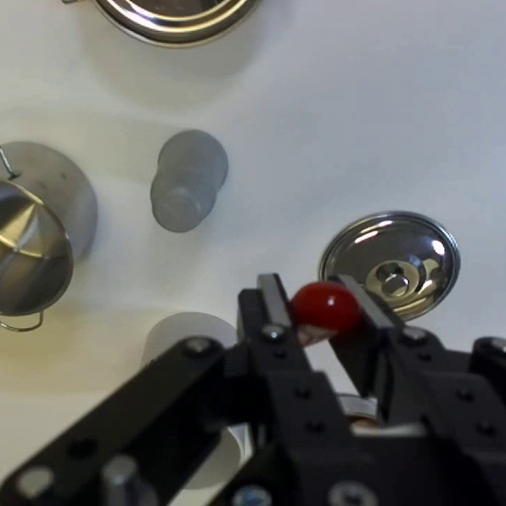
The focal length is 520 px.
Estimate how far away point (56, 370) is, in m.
0.441
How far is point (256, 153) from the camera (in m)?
0.334
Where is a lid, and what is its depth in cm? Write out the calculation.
Position in the image: (393, 250)
Edges: (340, 232), (452, 286)
Apparent size = √((452 - 340)² + (286 - 232)²) = 124 px
Real size ≈ 9.1 cm
Depth = focal length × real size / apparent size = 520 × 9.1 / 124 = 38.2 cm
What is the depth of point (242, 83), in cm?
31.3
